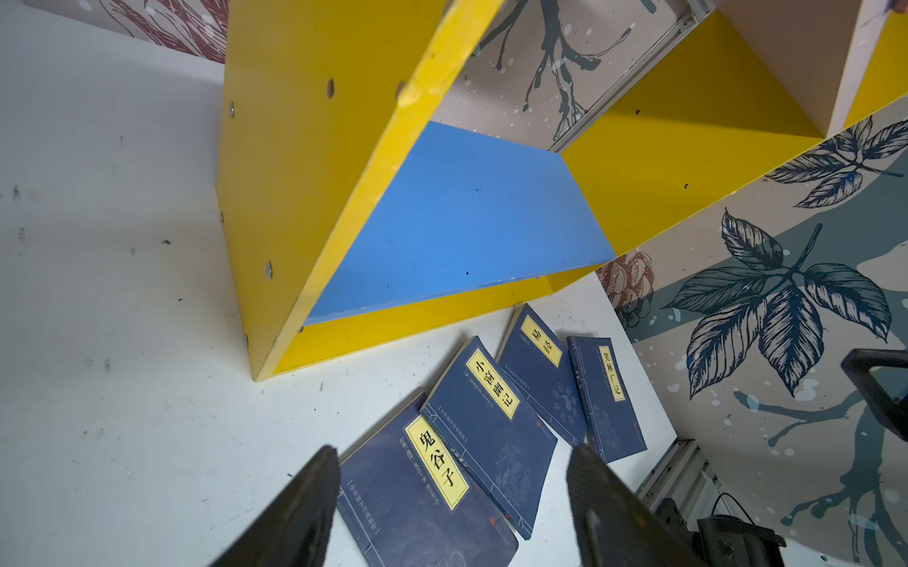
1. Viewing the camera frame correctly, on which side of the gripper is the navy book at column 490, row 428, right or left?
Right.
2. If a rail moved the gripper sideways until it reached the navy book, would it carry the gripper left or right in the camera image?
Right.
